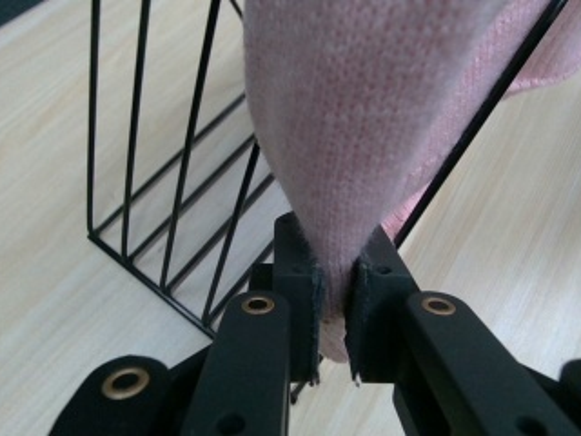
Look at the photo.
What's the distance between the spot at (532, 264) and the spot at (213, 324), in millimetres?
207
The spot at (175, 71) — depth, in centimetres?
32.5
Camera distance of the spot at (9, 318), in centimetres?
22.6
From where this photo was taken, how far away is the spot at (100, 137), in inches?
11.5
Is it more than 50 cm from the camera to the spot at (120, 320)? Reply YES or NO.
NO.
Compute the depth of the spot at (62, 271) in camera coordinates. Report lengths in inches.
9.5
